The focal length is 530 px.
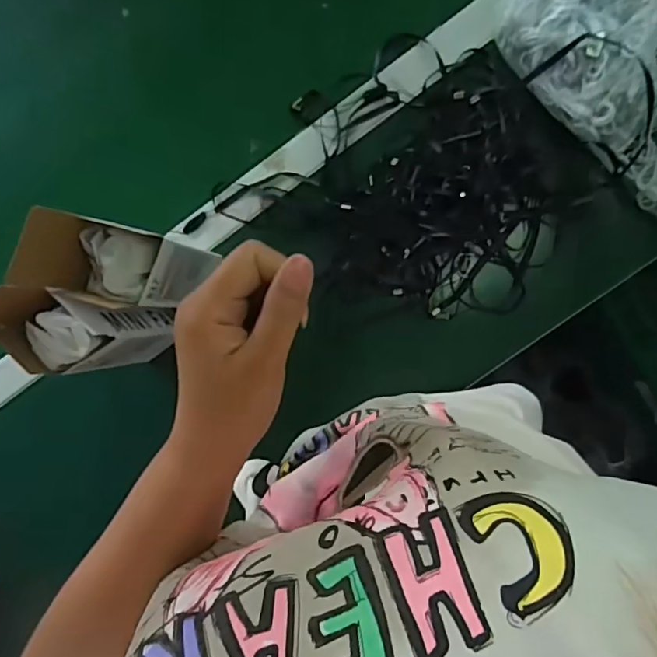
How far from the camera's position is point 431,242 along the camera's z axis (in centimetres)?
59.7

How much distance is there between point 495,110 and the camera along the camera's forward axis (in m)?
0.57

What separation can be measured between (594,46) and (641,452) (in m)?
0.74

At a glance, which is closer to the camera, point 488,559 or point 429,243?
point 488,559

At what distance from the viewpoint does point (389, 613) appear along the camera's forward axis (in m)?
0.20

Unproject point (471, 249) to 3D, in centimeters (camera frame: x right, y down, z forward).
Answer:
(16.3, -8.6, 59.7)

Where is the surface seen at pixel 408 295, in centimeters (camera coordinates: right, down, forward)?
(9.4, -3.5, 60.5)

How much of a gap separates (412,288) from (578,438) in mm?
633

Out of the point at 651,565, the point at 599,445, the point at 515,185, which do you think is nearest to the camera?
the point at 651,565

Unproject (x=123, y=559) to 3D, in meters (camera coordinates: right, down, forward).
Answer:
(-0.120, 0.138, 0.320)

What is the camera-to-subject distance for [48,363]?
1.552 ft

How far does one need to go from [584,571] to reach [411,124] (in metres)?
0.51

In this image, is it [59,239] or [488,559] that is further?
[59,239]

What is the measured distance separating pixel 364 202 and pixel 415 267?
0.09m

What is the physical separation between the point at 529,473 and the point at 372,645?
0.10 m

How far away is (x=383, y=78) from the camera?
59.7 centimetres

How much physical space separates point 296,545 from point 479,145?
49.1 centimetres

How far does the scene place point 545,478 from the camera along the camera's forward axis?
223 millimetres

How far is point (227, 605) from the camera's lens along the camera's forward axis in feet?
0.70

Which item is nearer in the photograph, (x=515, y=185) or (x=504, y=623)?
(x=504, y=623)

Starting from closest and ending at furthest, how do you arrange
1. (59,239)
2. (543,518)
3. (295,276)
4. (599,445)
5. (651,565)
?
(651,565) → (543,518) → (295,276) → (59,239) → (599,445)

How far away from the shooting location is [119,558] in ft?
1.05

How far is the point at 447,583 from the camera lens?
0.625ft
